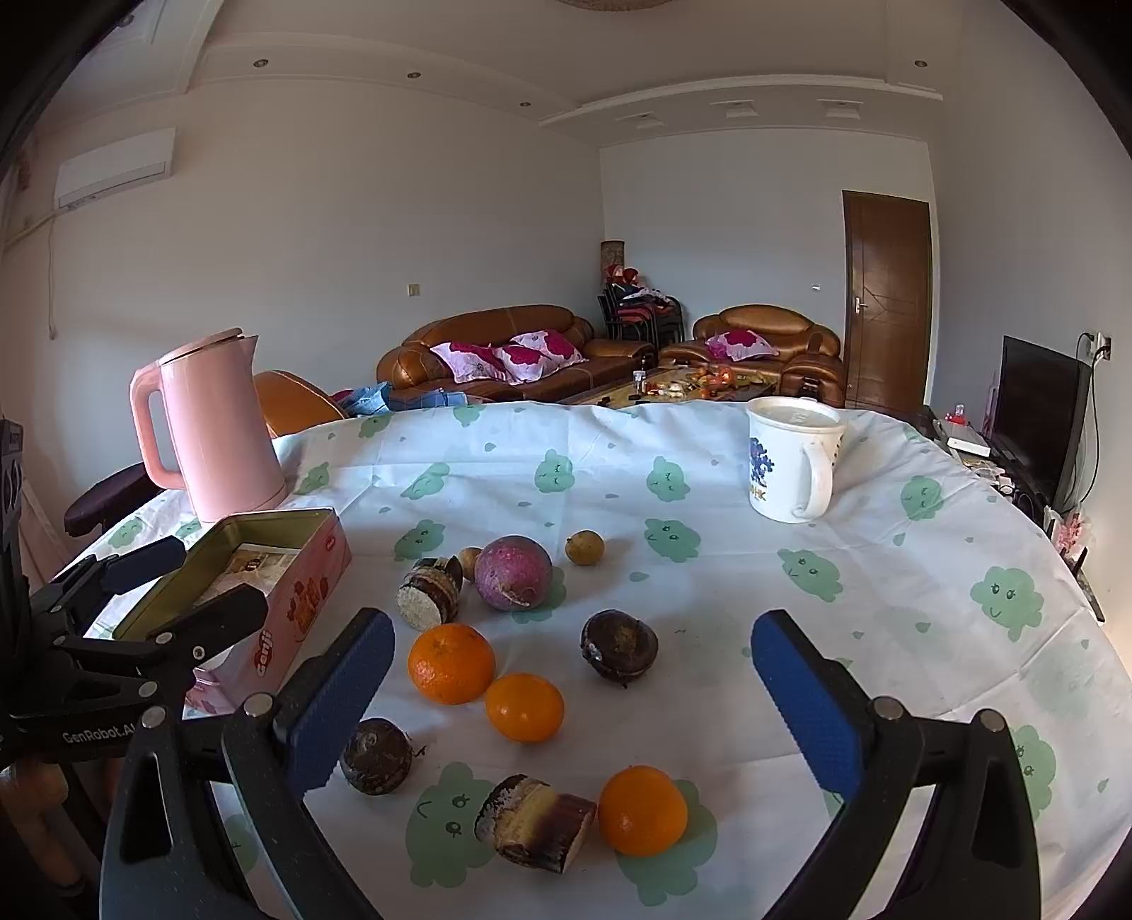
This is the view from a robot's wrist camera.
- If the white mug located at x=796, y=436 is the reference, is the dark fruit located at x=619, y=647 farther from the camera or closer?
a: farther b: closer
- b
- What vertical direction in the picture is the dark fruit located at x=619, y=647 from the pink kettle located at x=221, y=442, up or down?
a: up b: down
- b
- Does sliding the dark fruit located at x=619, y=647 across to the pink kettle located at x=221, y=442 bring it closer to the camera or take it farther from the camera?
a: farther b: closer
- a
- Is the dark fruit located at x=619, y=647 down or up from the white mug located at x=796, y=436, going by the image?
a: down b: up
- a
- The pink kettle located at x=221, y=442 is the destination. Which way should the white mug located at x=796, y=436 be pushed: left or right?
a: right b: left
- b
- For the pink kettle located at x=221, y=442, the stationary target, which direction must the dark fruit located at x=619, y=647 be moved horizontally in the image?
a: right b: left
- b
